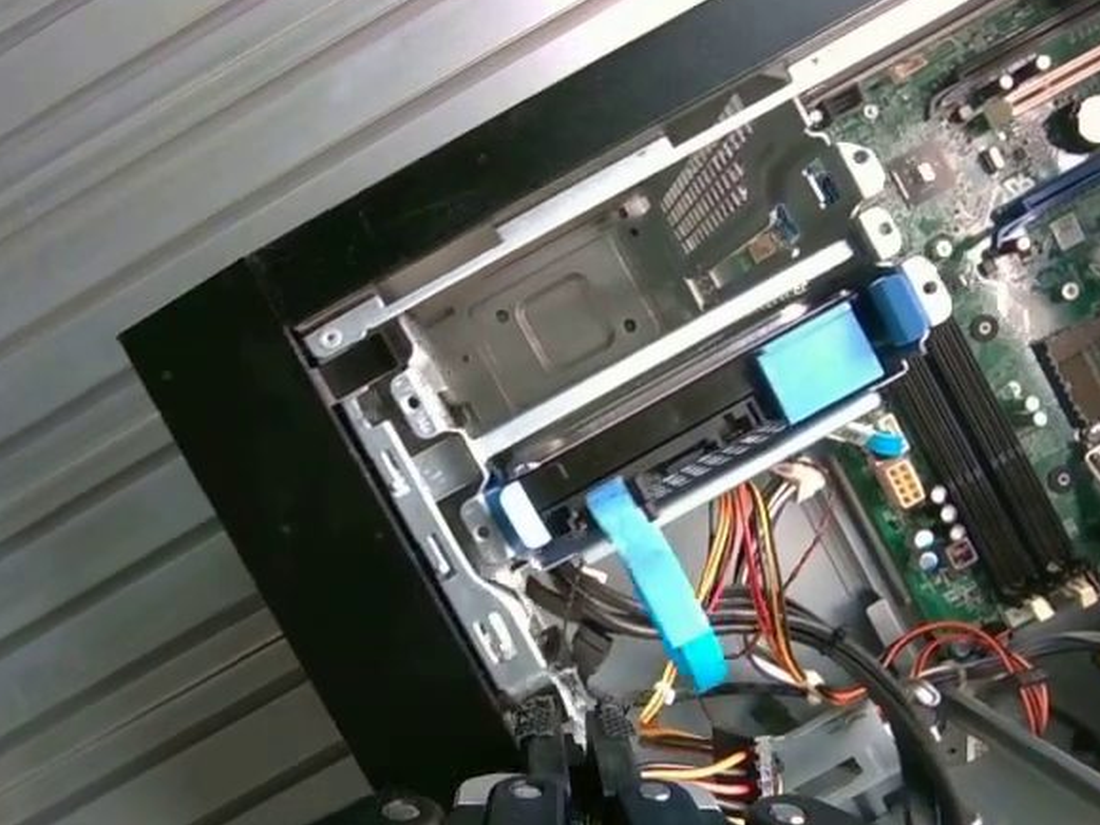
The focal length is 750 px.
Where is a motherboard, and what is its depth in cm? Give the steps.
Position in the image: (990, 126)
Endpoints: (964, 25), (964, 620)
Apparent size = 620 - 25 = 595 px
Real size ~ 26.2 cm
Depth = focal length * real size / apparent size = 750 * 26.2 / 595 = 33.0 cm
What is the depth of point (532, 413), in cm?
19.1
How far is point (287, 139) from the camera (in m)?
0.343
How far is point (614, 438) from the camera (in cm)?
19.2
